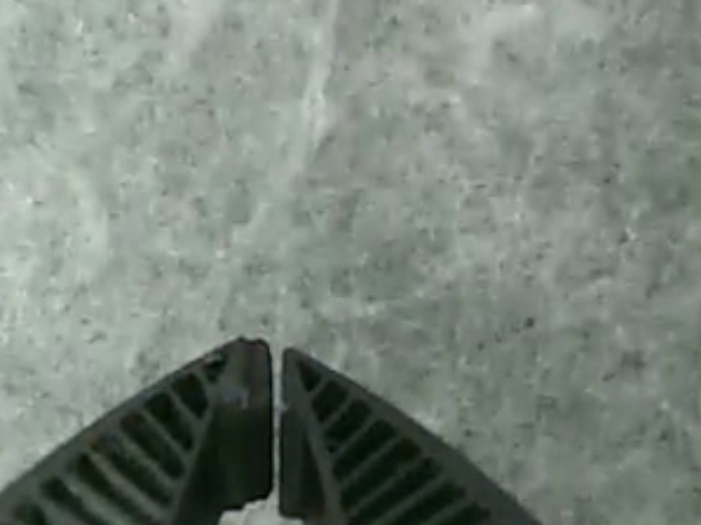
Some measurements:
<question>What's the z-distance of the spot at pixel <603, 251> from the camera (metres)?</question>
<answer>0.139 metres</answer>
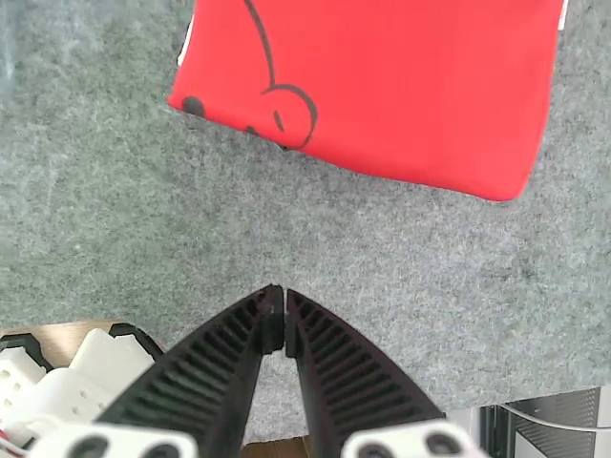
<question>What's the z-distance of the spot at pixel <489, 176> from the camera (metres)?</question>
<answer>0.176 metres</answer>
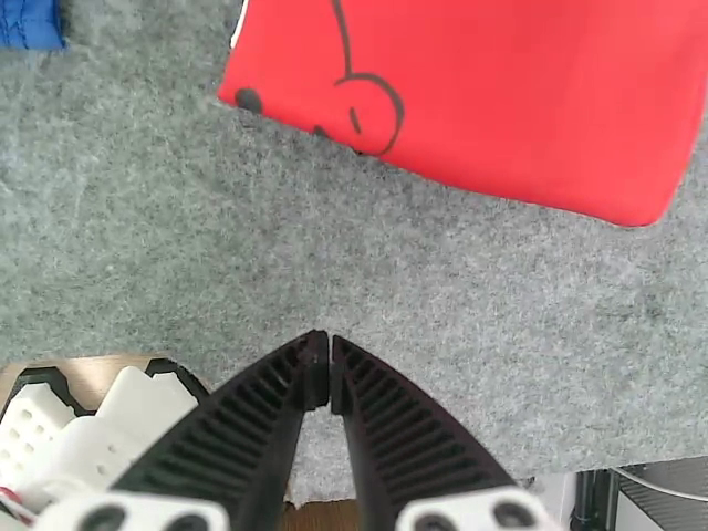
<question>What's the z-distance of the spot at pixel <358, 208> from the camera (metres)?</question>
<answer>0.236 metres</answer>
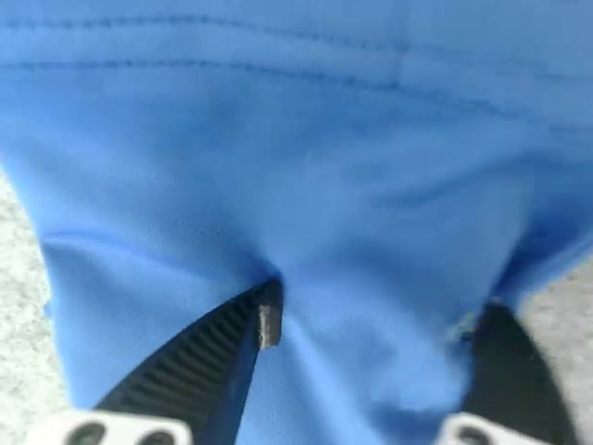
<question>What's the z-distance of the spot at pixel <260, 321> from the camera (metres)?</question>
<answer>0.116 metres</answer>
